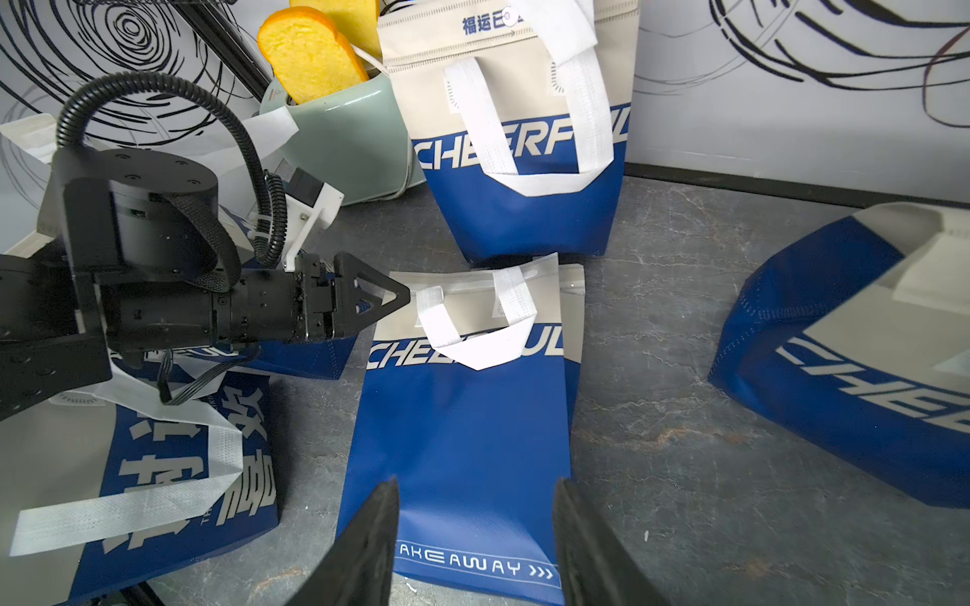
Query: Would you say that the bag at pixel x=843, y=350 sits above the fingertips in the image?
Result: Yes.
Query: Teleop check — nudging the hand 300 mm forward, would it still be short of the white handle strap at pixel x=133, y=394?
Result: No
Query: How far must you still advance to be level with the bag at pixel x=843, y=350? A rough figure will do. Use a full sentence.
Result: The forward distance from the fingertips along the gripper's axis to the bag at pixel x=843, y=350 is 90 mm.
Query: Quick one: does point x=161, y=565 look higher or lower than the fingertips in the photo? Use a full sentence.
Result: In the photo, point x=161, y=565 appears lower than the fingertips.
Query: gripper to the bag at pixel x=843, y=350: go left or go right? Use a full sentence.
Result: The lateral correction needed for the bag at pixel x=843, y=350 is to the right.
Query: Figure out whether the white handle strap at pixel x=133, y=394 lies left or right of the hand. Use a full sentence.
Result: Relative to my fingers, the white handle strap at pixel x=133, y=394 is on my left.
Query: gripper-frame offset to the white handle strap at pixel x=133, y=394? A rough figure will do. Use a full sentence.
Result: Using the gripper's own axes, the move from the fingertips to the white handle strap at pixel x=133, y=394 is 300 mm left, 112 mm down and 165 mm forward.
